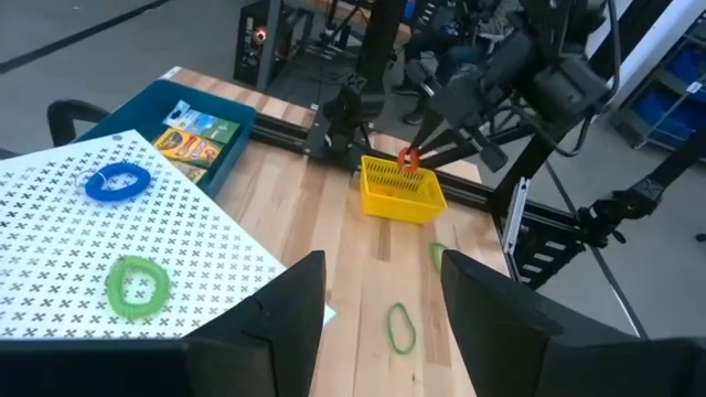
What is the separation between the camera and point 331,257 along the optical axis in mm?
551

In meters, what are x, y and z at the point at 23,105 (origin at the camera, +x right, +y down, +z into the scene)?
(-1.657, -0.483, 1.766)

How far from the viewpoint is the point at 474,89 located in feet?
1.39

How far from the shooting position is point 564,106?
38.7cm

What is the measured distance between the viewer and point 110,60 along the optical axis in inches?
90.00

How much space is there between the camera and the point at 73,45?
2.27 meters

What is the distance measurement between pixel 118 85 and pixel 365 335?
2.34 metres

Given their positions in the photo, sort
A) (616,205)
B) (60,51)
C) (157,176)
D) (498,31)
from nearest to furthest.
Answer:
(157,176)
(616,205)
(60,51)
(498,31)

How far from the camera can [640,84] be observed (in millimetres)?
4468

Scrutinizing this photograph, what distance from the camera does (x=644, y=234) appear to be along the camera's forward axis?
2737mm

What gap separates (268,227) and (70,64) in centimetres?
237.9

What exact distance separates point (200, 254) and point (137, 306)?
6.8cm

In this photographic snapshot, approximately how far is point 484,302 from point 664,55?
19.138ft

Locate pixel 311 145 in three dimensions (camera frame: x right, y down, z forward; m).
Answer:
(-0.087, -0.113, 0.711)

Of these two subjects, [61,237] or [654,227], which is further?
[654,227]

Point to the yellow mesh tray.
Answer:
[403,189]

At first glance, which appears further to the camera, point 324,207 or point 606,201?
point 606,201

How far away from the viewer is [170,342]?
0.04 m
